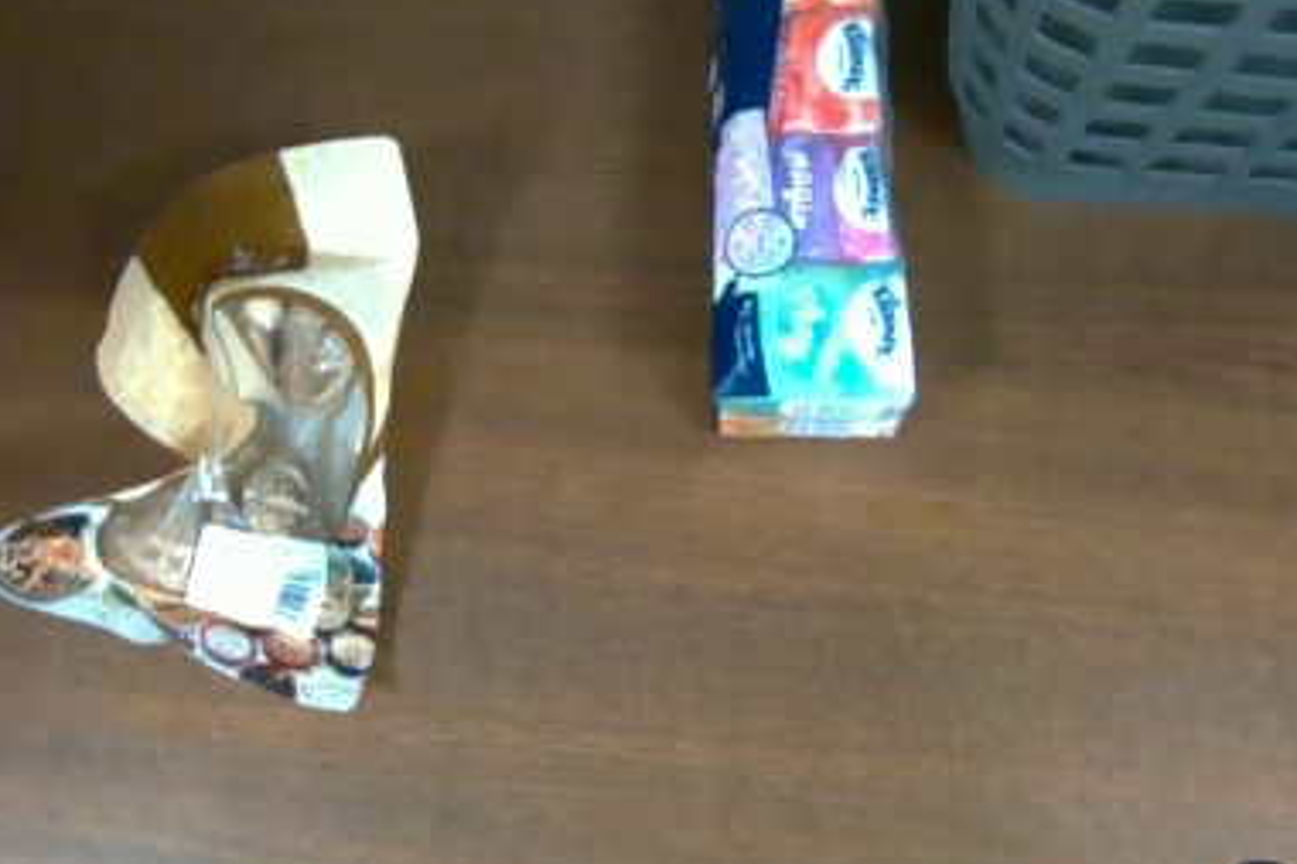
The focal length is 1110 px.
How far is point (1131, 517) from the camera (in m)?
0.436
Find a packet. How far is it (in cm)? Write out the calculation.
Position in the image: (220, 561)
Endpoints: (158, 643), (336, 144)
Size in pixels = √((336 - 158)² + (643 - 144)²) = 530 px
Physical size ≈ 19.8 cm
Depth = focal length × physical size / size in pixels = 1110 × 19.8 / 530 = 41.5 cm
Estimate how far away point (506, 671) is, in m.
0.438
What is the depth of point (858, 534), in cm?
44.1
